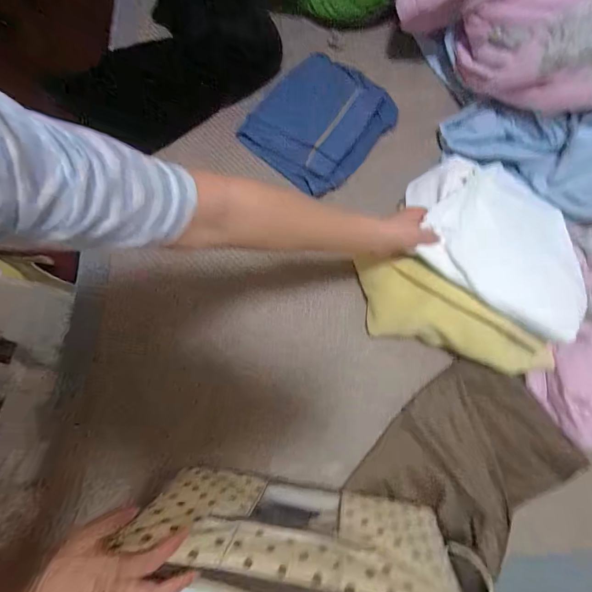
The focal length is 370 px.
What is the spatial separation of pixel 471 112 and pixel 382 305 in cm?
42.2

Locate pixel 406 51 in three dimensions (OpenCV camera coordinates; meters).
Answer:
(0.239, -0.528, 0.714)

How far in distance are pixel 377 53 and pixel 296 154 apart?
0.324m

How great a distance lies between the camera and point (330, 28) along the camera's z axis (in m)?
0.756

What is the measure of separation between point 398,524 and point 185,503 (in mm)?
274

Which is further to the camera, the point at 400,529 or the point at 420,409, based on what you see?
the point at 420,409

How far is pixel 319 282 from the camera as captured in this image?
0.674 metres

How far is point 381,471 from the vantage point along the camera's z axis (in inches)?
23.75

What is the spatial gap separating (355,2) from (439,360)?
0.728 m

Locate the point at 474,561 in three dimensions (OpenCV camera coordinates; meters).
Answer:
(0.247, 0.358, 0.518)

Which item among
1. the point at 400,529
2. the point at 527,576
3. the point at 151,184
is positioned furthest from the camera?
the point at 527,576

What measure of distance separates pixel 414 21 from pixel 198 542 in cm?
89.6

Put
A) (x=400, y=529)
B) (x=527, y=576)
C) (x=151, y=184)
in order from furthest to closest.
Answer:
1. (x=527, y=576)
2. (x=400, y=529)
3. (x=151, y=184)

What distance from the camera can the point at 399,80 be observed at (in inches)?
29.83

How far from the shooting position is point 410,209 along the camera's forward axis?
1.599ft

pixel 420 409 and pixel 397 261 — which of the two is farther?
pixel 420 409

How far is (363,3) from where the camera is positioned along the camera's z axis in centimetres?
67.8

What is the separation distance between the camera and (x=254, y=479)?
1.977ft

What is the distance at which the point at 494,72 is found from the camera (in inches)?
22.50

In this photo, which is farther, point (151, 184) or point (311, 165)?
point (311, 165)

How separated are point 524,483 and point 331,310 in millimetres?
388

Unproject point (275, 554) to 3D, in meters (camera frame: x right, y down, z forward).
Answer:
(-0.017, 0.269, 0.425)

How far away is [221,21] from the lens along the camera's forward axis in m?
0.769
